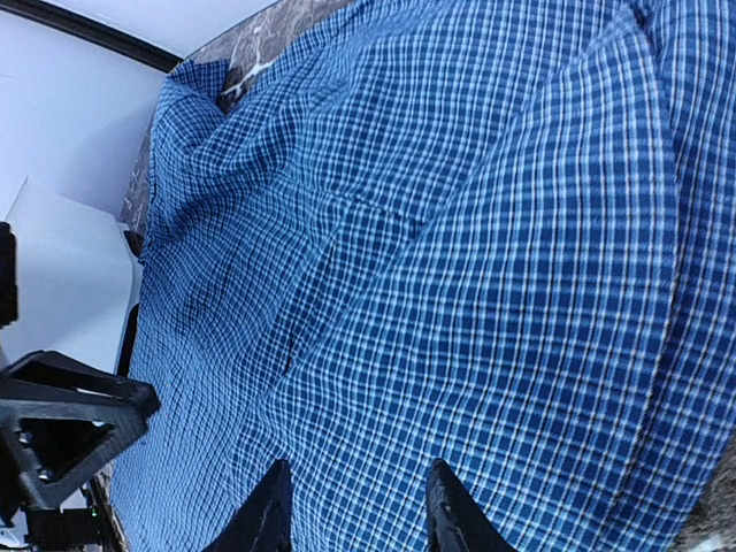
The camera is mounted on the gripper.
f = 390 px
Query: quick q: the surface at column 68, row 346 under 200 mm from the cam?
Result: no
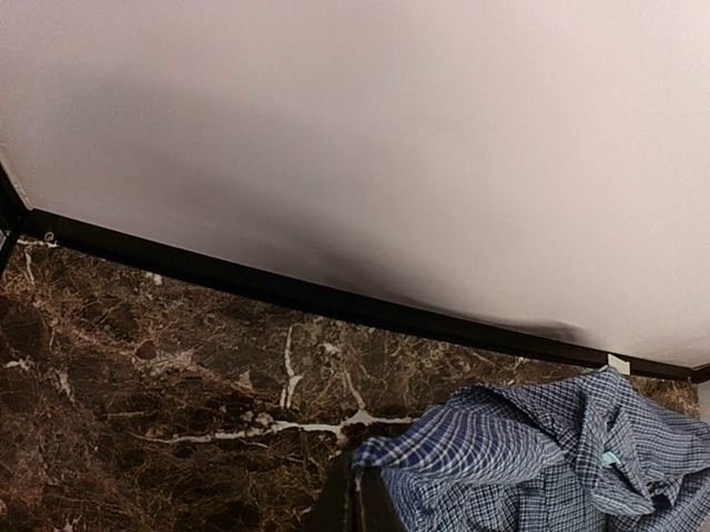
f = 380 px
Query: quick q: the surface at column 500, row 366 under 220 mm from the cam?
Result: no
